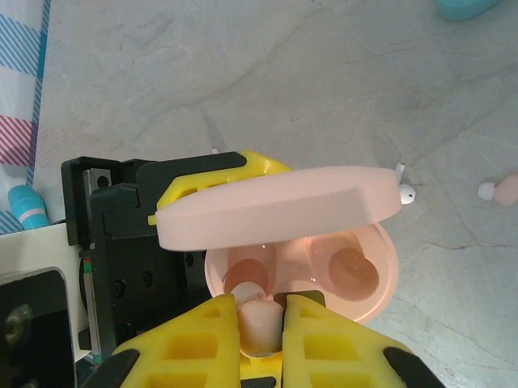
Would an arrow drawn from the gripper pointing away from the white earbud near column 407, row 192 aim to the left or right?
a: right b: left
b: left
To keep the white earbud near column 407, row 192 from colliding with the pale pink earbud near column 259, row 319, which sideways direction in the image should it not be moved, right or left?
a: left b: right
a: left
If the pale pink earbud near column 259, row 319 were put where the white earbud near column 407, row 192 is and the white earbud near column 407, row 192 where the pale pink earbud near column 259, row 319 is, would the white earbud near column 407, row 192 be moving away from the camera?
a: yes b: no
b: no
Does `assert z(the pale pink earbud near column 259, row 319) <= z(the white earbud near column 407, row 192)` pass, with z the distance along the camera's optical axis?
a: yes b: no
a: yes
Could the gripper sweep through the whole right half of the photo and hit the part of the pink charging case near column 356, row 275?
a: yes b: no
a: yes
